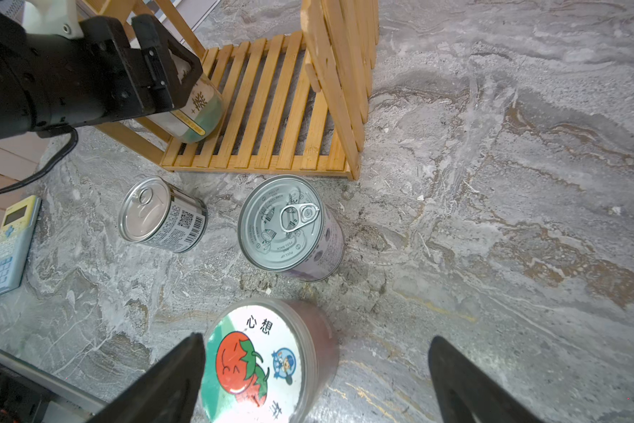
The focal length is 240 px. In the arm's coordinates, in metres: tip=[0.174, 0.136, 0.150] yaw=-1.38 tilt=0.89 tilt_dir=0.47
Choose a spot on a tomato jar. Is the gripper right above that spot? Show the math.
Tomato jar: pixel (270, 346)
Spot straight below the gripper: (367, 328)
Gap right in the picture ~ -0.051 m
Gap up in the picture ~ -0.006 m
Picture right, in the arm's axes = (cos(yaw), sin(yaw)) = (cos(-1.38), sin(-1.38)) = (0.190, -0.982)
Picture up, in the arm's axes = (-sin(yaw), cos(yaw)) = (0.982, 0.190)
Move = gap right * picture right + gap up * picture up = -0.051 * (0.190, -0.982) + (-0.006) * (0.982, 0.190) = (-0.016, 0.049) m
New position = tip + move = (0.174, 0.136) + (-0.016, 0.049) = (0.158, 0.185) m
Distance to move = sqrt((-0.016)**2 + 0.049**2) = 0.052 m
Lined up (within 0.02 m)? 0.052 >= 0.02, so no
